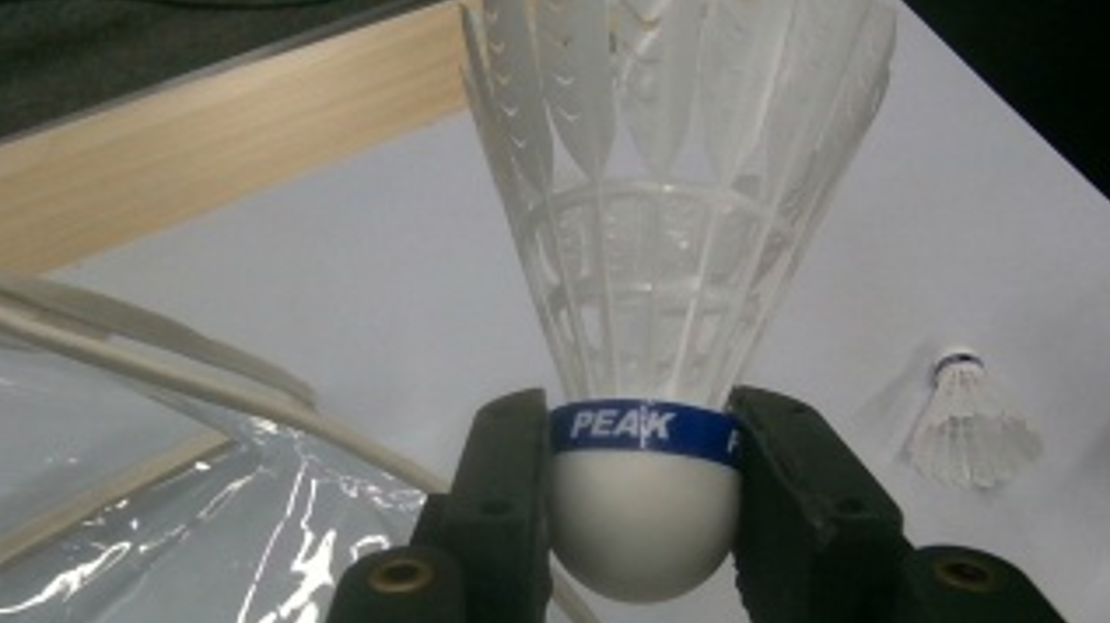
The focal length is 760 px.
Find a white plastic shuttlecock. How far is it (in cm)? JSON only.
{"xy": [978, 442], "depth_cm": 43.1}
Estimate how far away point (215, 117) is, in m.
0.437
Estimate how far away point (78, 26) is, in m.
1.201
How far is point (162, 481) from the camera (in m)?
0.333
